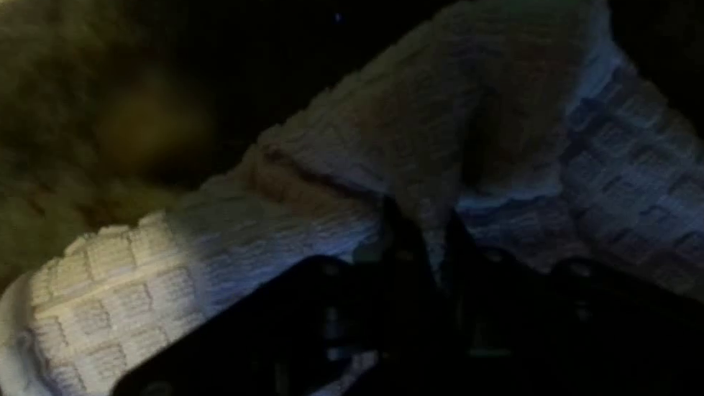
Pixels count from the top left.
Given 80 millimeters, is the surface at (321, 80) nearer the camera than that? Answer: nope
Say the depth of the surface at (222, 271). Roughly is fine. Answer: 157 millimeters
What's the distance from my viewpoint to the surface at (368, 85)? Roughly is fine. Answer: 155 millimeters
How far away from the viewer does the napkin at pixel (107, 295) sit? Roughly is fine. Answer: 155 millimeters
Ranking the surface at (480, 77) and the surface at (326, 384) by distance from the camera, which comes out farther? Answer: the surface at (480, 77)
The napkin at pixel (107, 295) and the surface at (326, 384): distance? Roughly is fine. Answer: 75 millimeters
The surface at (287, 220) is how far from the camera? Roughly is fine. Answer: 160 millimeters
